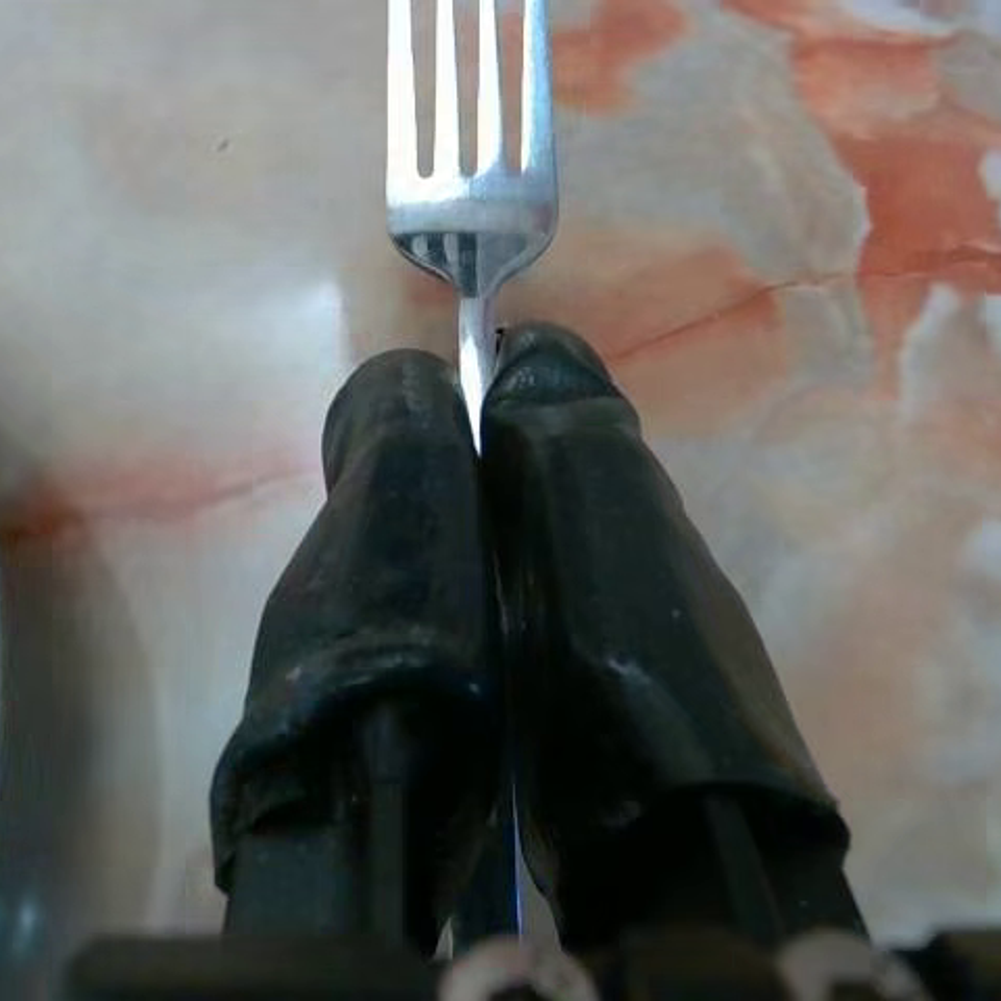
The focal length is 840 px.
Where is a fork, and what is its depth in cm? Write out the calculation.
Pixel: (474, 203)
Endpoints: (388, 224), (555, 224)
Apparent size = 555 - 388 = 167 px
Actual size ≈ 2.5 cm
Distance = focal length × actual size / apparent size = 840 × 2.5 / 167 = 12.6 cm
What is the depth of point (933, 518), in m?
0.133
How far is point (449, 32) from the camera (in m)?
0.122
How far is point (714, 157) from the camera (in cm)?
16.5
